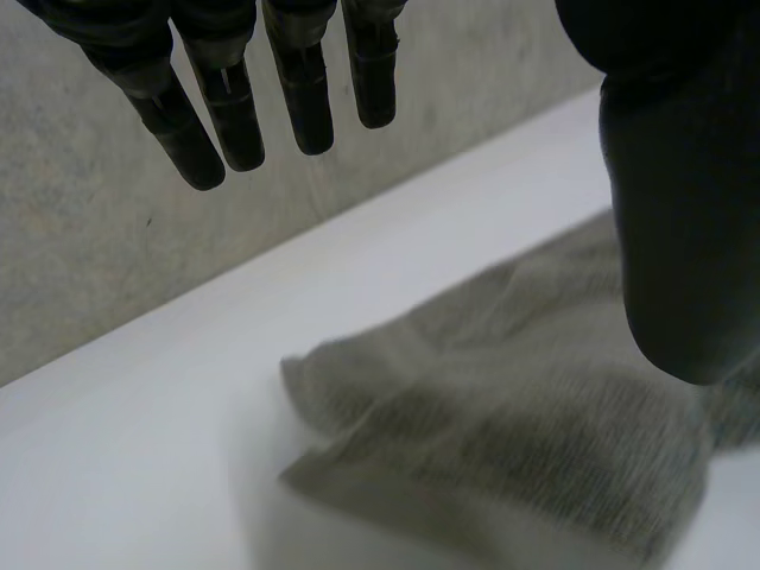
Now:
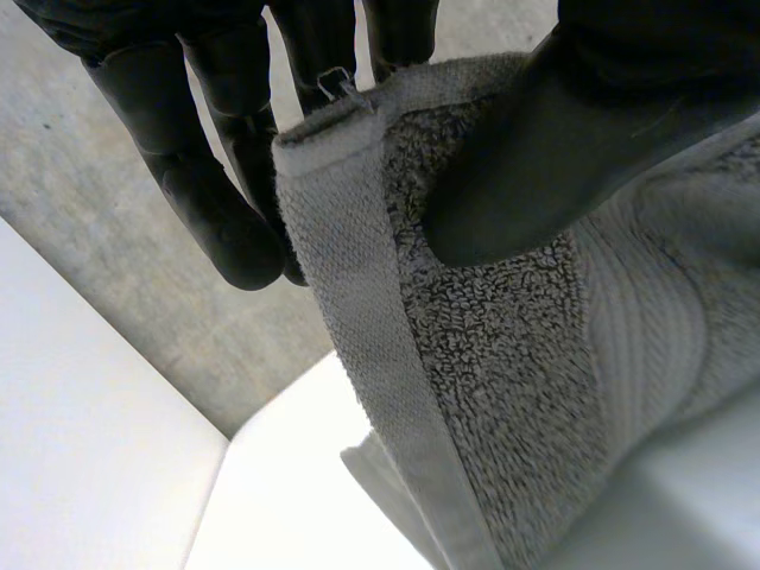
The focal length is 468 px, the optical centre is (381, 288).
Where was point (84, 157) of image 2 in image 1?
out of view
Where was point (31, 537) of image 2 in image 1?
out of view
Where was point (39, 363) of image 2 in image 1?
out of view
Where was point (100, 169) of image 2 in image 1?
out of view
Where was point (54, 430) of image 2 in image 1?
out of view
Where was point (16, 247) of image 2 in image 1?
out of view
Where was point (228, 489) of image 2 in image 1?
out of view
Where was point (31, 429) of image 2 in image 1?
out of view
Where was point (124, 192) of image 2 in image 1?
out of view
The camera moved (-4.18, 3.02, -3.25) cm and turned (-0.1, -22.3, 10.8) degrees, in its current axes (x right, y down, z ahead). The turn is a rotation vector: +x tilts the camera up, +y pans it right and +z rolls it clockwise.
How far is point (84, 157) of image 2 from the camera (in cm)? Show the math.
Match in image 1: out of view, so can't triangulate
Estimated depth ≈ 60.5 cm
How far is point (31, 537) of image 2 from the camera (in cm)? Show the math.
Match in image 1: out of view, so can't triangulate
Estimated depth ≈ 35.1 cm
